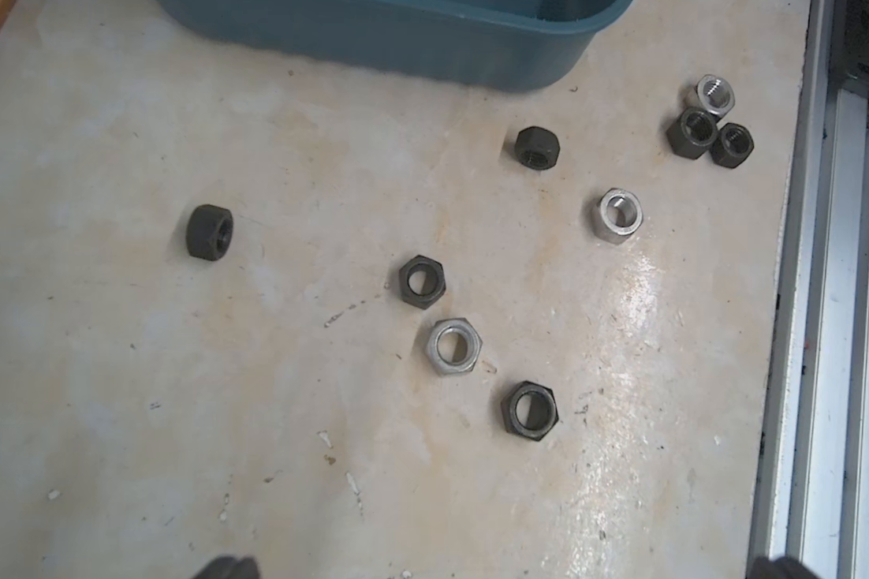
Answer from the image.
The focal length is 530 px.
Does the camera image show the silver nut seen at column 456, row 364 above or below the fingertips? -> above
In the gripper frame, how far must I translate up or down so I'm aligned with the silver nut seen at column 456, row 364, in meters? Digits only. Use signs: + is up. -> -0.055
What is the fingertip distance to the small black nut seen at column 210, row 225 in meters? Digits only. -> 0.191
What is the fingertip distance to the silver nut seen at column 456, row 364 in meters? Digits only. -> 0.145
